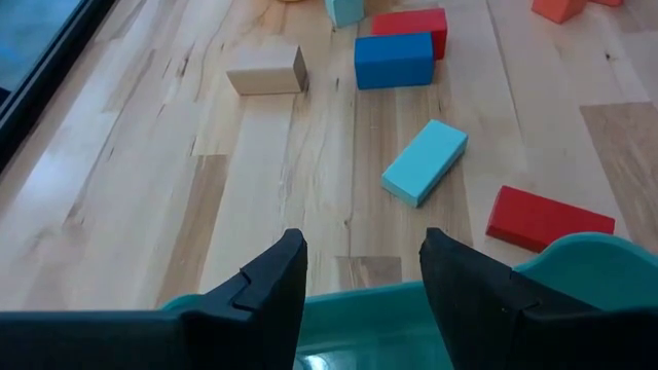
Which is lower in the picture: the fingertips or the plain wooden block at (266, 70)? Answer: the fingertips
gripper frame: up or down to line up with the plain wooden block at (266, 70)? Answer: up
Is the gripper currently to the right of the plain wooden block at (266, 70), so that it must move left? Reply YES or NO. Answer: YES
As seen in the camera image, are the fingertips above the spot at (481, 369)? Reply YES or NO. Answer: YES
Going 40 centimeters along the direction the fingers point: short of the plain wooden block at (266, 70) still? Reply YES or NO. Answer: NO
